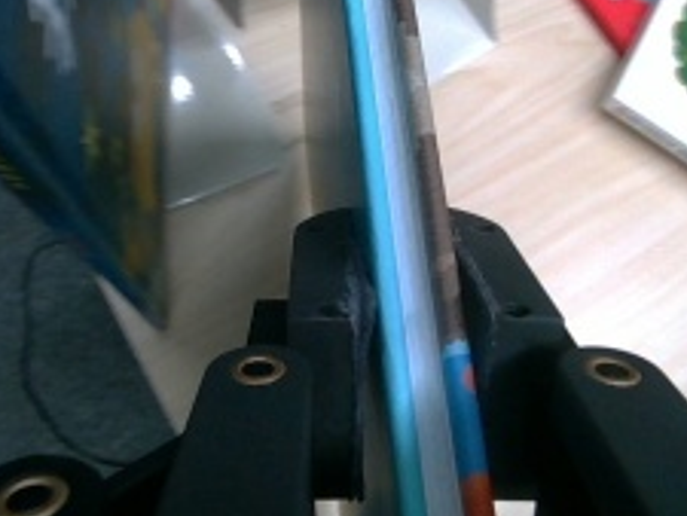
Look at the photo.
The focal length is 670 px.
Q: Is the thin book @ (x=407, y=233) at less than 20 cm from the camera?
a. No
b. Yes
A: b. Yes
